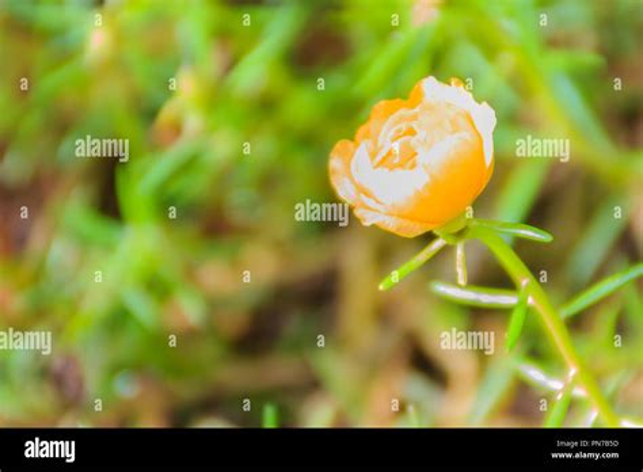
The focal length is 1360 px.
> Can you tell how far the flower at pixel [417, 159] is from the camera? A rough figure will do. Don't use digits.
ten inches
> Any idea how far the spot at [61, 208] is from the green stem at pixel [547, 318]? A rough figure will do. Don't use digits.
six inches
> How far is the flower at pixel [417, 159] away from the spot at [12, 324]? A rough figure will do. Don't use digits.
five inches
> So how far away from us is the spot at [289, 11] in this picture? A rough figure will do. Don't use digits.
thirteen inches
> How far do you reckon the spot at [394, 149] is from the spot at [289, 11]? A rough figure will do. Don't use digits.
four inches
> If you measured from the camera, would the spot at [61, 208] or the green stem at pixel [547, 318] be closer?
the green stem at pixel [547, 318]
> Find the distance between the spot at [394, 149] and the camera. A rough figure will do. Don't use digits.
ten inches
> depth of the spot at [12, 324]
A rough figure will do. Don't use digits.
thirteen inches
